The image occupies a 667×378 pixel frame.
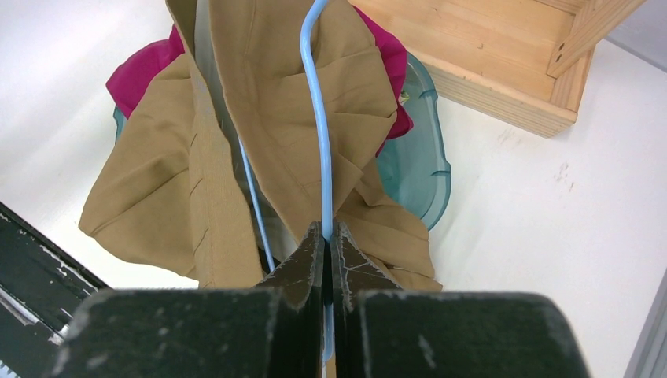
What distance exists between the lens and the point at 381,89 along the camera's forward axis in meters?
0.349

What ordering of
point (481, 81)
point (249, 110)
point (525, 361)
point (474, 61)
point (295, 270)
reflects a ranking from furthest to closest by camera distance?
point (474, 61)
point (481, 81)
point (249, 110)
point (295, 270)
point (525, 361)

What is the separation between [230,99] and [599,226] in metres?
0.491

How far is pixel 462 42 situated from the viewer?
506 mm

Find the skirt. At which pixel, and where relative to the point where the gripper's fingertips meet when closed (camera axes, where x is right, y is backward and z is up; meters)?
(157,182), offset (-0.176, -0.196, 0.025)

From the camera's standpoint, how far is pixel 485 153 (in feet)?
1.542

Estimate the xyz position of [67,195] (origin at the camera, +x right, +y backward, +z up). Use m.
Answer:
(-0.340, -0.433, -0.007)

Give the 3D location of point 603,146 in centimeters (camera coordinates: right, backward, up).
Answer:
(38.7, -48.0, 6.2)

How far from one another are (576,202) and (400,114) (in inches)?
10.89

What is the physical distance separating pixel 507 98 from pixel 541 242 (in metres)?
0.193

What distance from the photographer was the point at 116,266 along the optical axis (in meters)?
0.414

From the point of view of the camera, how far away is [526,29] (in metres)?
0.519

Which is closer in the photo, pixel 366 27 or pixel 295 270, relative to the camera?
pixel 295 270

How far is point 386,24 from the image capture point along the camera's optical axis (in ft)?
1.672

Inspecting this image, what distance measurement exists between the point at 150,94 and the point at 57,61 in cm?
27.5

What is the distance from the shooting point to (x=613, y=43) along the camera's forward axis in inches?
21.60

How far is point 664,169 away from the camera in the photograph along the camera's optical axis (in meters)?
0.475

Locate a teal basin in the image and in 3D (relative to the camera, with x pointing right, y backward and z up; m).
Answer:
(417, 150), at (0.102, -0.406, 0.048)

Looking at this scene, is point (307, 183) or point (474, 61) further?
point (474, 61)

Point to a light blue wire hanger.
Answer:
(318, 118)
